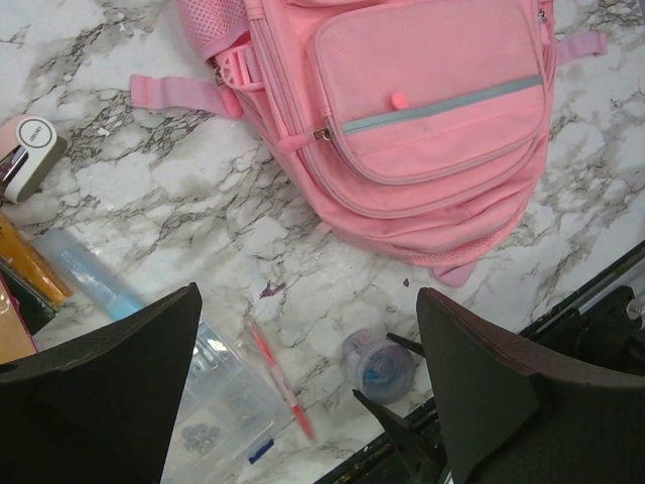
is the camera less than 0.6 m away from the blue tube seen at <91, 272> Yes.
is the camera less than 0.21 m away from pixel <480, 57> No.
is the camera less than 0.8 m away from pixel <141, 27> Yes.
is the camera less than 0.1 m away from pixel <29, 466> Yes.
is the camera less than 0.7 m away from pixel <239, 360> Yes.
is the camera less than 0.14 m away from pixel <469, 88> No.
